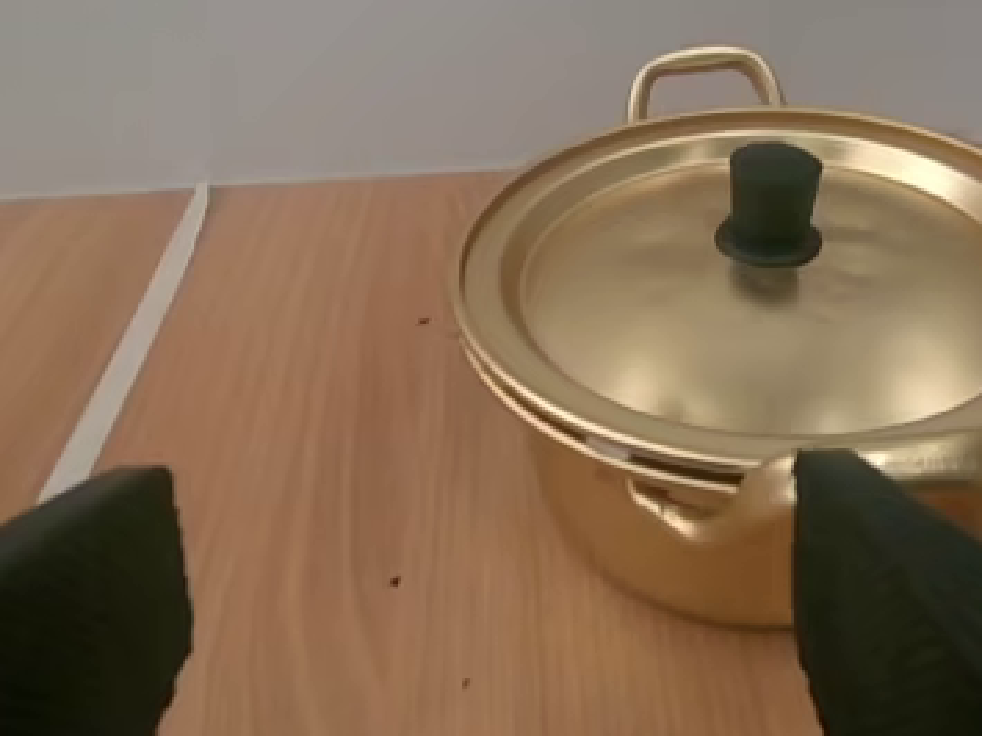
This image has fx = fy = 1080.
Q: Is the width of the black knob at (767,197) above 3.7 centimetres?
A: nope
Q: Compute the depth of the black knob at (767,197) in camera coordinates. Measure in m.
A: It's about 0.269 metres away.
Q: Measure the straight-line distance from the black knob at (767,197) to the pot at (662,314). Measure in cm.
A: Looks like 3.9 centimetres.
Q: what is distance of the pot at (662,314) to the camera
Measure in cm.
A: 26.5 centimetres, roughly.
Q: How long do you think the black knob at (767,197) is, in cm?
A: I'd say 3.2 centimetres.
